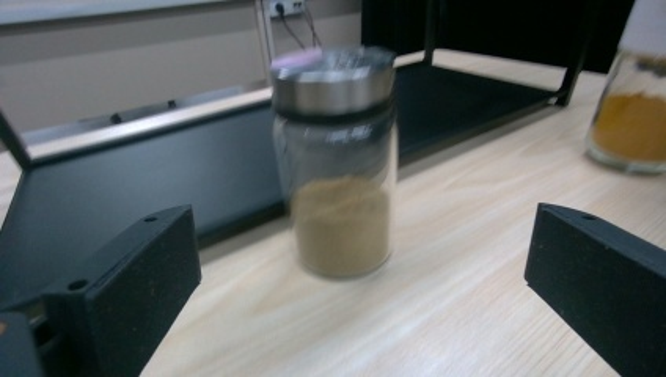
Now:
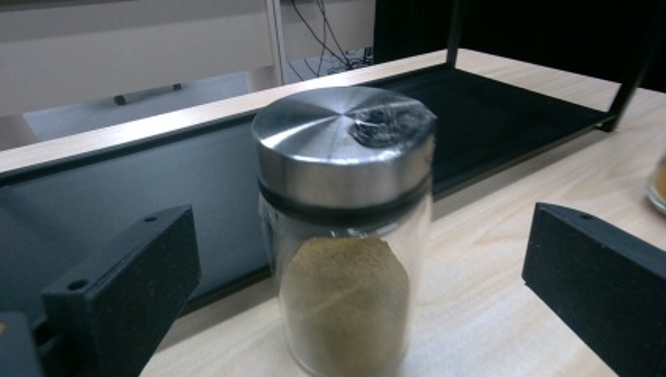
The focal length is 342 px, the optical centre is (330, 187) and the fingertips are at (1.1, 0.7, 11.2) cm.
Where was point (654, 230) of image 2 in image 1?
[589, 173]
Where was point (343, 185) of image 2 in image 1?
[332, 97]
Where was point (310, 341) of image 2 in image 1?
[314, 239]
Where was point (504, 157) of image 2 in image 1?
[472, 123]
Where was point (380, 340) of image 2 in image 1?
[368, 238]
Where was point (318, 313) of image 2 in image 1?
[320, 217]
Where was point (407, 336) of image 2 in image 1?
[389, 243]
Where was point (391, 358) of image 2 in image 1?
[377, 255]
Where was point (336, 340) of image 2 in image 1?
[335, 237]
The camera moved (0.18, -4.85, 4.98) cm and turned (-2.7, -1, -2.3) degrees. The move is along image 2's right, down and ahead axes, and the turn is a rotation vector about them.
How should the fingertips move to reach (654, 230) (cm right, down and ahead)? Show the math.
In image 1: (589, 173)
Lens distortion: small
Corrected for the turn = (589, 173) rotated by (2.7, 1, 2.3) degrees = (600, 167)
Parallax in y = 167 - 230 = -63 px
Pixels from centre = 167 - 187 = -20 px
Depth = (focal length × move down - pixels from centre × move ahead) / parallax = (342 × (-4.85) - (-20) × 4.98) / (-63) = (-1658.7 - (-99.6)) / (-63) = -1559.1 / (-63) = 24.7 cm
Right of the camera ≈ 23.6 cm
Down from the camera ≈ 3.1 cm
From the fingertips = (right, down, depth) - fingertips = (23.6, 3.1, 24.7) - (1.1, 0.7, 11.2) = (22.5, 2.4, 13.5) cm
If I closed now, would that point be between the fingertips? no
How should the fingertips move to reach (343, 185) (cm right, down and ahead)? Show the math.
In image 1: (332, 97)
Lens distortion: small
Corrected for the turn = (332, 97) rotated by (2.7, 1, 2.3) degrees = (342, 80)
Parallax in y = 80 - 185 = -105 px
Pixels from centre = 80 - 187 = -107 px
Depth = (focal length × move down - pixels from centre × move ahead) / parallax = (342 × (-4.85) - (-107) × 4.98) / (-105) = (-1658.7 - (-532.86)) / (-105) = -1125.84 / (-105) = 10.7 cm
Right of the camera = (x - centre x) × depth / focal length = (343 - 330) × 10.7 / 342 = 0.4 cm
Down from the camera = (y - centre y) × depth / focal length = (185 - 187) × 10.7 / 342 = -0.1 cm
From the fingertips = (right, down, depth) - fingertips = (0.4, -0.1, 10.7) - (1.1, 0.7, 11.2) = (-0.7, -0.8, -0.5) cm
If I closed now, would that point be between the fingertips? yes
